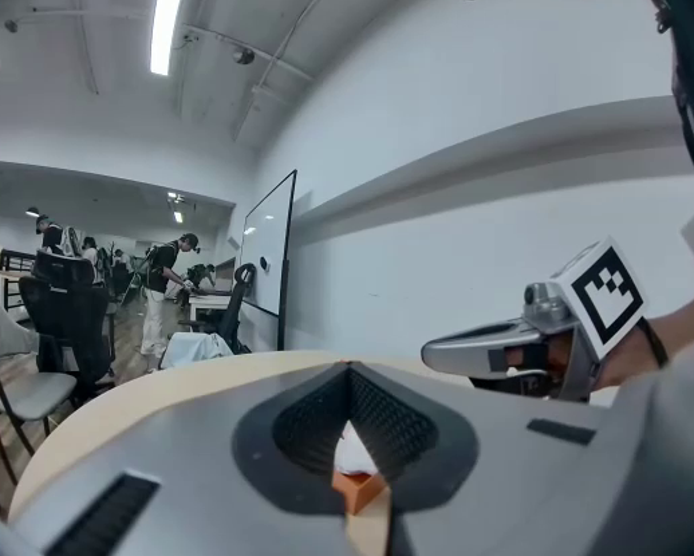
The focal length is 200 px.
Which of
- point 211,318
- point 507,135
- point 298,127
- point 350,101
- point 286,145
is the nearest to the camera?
point 507,135

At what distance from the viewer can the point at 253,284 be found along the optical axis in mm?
1516

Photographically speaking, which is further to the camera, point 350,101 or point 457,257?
point 350,101

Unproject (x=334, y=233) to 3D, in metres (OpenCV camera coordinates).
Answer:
(-0.082, -0.286, 1.280)

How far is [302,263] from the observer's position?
1.57m

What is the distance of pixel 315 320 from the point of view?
1.36 metres

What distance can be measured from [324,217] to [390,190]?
570mm

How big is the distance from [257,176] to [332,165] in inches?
79.00

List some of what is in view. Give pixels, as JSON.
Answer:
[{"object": "box", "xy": [358, 491]}]

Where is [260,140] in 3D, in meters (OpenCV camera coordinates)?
(-1.315, -2.086, 2.537)

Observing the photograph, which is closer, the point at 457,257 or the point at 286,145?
the point at 457,257

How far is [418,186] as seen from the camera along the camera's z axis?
829 millimetres

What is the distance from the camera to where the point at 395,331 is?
2.858 ft

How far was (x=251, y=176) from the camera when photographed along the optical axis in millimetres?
2746

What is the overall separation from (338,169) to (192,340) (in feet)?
4.31

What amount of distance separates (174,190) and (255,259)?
195.2 centimetres

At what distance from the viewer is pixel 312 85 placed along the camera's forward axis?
5.065ft

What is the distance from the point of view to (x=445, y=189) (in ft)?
2.41
